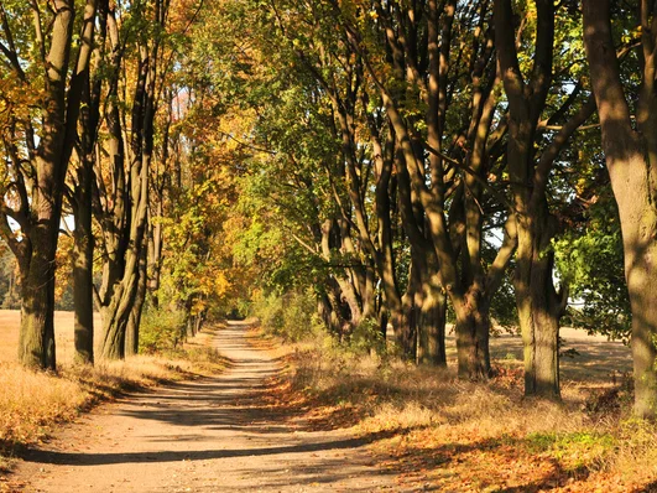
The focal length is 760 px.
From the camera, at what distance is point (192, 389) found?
2297cm

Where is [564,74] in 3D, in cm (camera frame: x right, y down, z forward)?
(526, -381, 1695)

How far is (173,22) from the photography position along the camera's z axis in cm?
2640

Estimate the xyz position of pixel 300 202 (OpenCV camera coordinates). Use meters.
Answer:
(-1.09, -1.68, 29.29)

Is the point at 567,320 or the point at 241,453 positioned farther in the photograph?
the point at 567,320

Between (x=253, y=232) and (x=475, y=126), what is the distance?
18619 millimetres

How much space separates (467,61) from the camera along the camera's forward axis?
1923 centimetres

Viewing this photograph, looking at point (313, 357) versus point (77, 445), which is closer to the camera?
point (77, 445)

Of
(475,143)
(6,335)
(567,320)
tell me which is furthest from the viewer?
(6,335)

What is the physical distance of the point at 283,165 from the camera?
28.0 m

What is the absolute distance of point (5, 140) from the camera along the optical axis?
48.6ft

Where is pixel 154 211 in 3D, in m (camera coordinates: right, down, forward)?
(-7.55, -1.53, 33.18)

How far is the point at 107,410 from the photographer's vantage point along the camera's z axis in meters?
15.2

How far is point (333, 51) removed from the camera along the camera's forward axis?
20.4 metres

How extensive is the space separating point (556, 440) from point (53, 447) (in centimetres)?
655

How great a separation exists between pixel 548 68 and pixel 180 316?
988 inches

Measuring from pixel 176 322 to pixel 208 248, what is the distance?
11010 millimetres

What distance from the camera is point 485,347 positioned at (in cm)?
1657

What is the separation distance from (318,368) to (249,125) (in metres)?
10.6

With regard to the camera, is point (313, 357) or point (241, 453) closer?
point (241, 453)

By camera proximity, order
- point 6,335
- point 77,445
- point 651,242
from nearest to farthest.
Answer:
1. point 651,242
2. point 77,445
3. point 6,335

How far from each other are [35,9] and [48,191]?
454 centimetres

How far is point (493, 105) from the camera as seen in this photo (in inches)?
636
